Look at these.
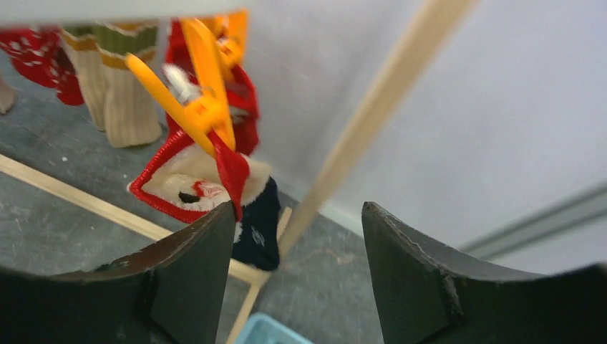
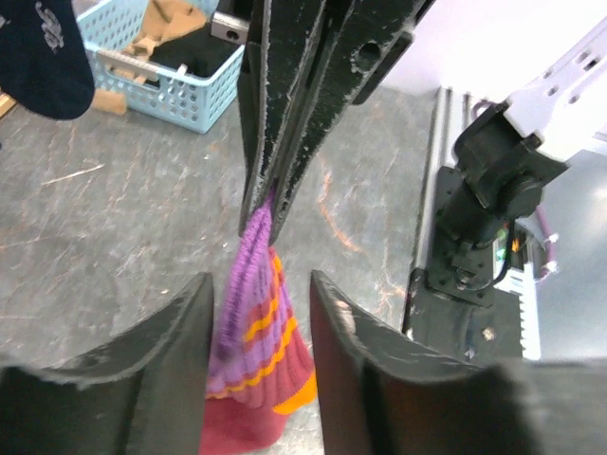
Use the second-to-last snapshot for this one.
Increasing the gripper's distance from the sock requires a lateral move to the right.
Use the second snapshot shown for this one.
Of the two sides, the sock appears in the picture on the left.
